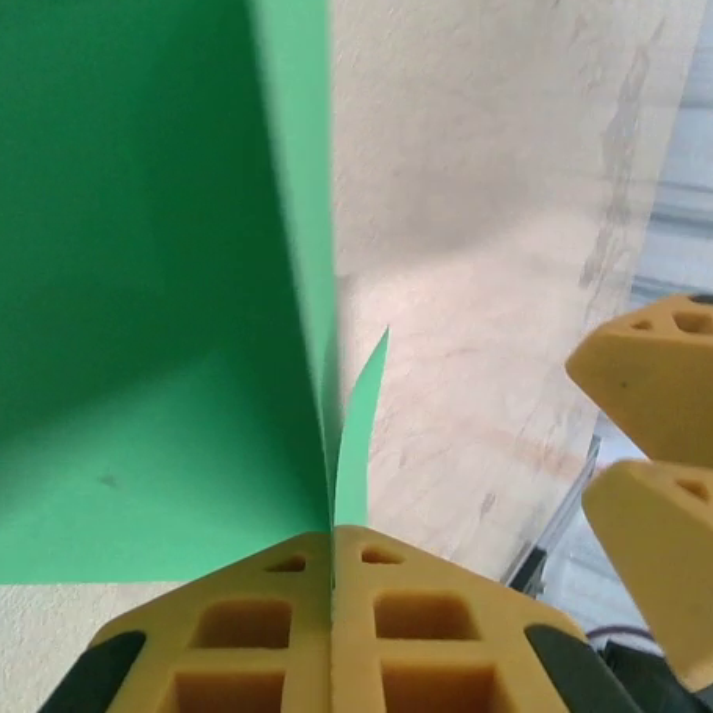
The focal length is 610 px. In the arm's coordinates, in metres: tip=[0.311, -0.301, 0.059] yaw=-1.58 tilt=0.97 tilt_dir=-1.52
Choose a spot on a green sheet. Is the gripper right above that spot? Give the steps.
Green sheet: pixel (85, 332)
Spot straight below the gripper: (150, 465)
Error right in the image ≈ -0.009 m
Error up in the image ≈ 0.030 m
Image right, in the arm's axes = (cos(yaw), sin(yaw)) = (cos(-1.58), sin(-1.58)) = (-0.009, -1.000)
Image up, in the arm's axes = (-sin(yaw), cos(yaw)) = (1.000, -0.009)
Move = error right * image right + error up * image up = -0.009 * (-0.009, -1.000) + 0.030 * (1.000, -0.009) = (0.030, 0.009) m
Target = tip + move = (0.311, -0.301) + (0.030, 0.009) = (0.341, -0.292) m
Length of the move = sqrt(0.030^2 + 0.009^2) = 0.031 m
Lined up (within 0.02 m)? 0.031 >= 0.02, so no
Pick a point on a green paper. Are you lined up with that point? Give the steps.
Green paper: pixel (350, 508)
Spot straight below the gripper: (150, 465)
Error right in the image ≈ 0.076 m
Error up in the image ≈ -0.062 m
Image right, in the arm's axes = (cos(yaw), sin(yaw)) = (cos(-1.58), sin(-1.58)) = (-0.009, -1.000)
Image up, in the arm's axes = (-sin(yaw), cos(yaw)) = (1.000, -0.009)
Move = error right * image right + error up * image up = 0.076 * (-0.009, -1.000) + (-0.062) * (1.000, -0.009) = (-0.063, -0.075) m
Target = tip + move = (0.311, -0.301) + (-0.063, -0.075) = (0.248, -0.376) m
Length of the move = sqrt((-0.063)^2 + (-0.075)^2) = 0.098 m
Lined up (within 0.02 m)? 0.098 >= 0.02, so no
